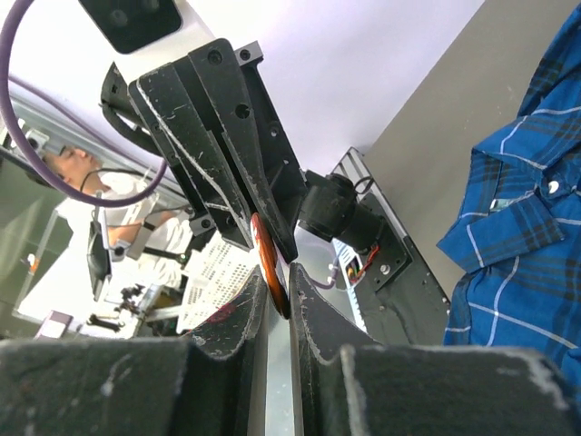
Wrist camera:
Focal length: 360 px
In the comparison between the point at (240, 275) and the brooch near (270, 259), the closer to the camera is the brooch near (270, 259).
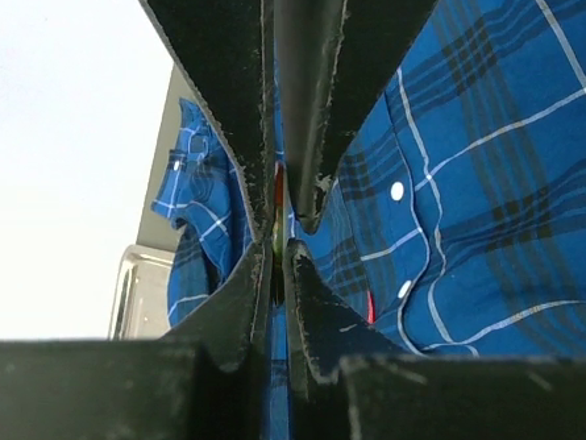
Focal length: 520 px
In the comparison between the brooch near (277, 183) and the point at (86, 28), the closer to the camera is the brooch near (277, 183).
